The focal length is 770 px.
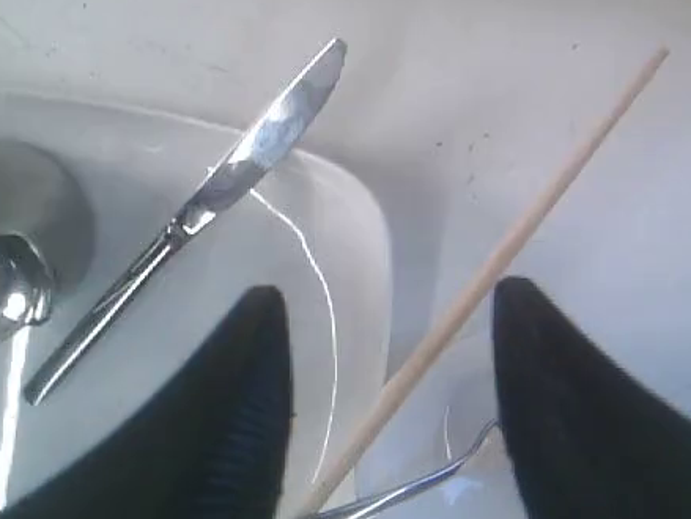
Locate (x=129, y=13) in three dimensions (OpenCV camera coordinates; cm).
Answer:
(-8.8, -10.0, 31.3)

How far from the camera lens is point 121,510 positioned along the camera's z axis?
7.8 cm

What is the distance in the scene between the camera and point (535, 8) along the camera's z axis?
11.49 inches

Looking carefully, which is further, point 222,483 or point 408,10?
point 408,10

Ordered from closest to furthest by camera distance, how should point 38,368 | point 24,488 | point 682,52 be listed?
point 24,488
point 682,52
point 38,368

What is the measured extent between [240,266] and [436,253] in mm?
81

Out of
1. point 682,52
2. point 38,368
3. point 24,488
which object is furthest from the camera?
point 38,368

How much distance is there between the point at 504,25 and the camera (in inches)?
11.62

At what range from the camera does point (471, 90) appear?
300 mm

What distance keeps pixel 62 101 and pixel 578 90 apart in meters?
0.209

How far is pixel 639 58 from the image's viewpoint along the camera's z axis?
288 millimetres

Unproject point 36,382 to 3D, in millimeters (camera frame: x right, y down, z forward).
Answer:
(-132, 52, 348)

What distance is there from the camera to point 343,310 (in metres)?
0.319

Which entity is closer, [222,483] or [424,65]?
[222,483]

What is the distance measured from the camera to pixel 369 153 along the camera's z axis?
12.11 inches

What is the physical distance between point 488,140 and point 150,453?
0.237 metres

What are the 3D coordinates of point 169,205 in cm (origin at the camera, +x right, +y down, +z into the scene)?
(-7.2, -2.3, 32.1)

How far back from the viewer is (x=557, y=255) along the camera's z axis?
30.4cm

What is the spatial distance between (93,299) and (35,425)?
64mm

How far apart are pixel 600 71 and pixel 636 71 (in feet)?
0.044

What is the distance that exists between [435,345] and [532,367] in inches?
7.99

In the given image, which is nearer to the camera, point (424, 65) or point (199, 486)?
point (199, 486)

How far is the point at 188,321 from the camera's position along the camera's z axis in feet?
1.087
